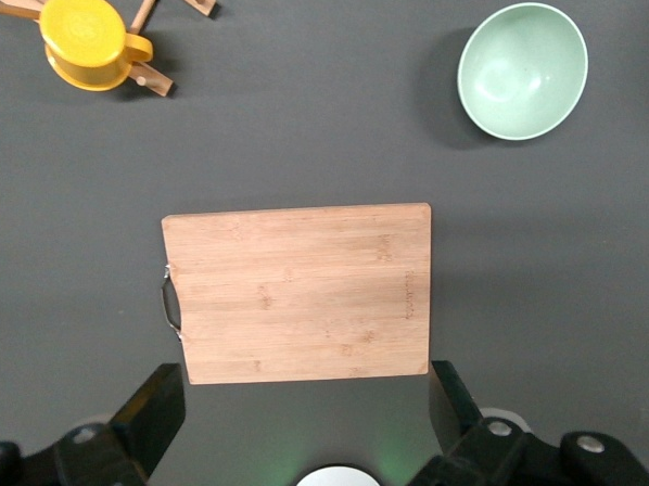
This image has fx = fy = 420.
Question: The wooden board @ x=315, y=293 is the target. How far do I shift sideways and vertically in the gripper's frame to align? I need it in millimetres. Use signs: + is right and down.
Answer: (-15, 52)

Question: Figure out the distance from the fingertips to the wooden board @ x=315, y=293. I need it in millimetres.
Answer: 379

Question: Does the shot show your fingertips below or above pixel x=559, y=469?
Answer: above

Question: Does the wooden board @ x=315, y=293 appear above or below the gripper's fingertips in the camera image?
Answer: above

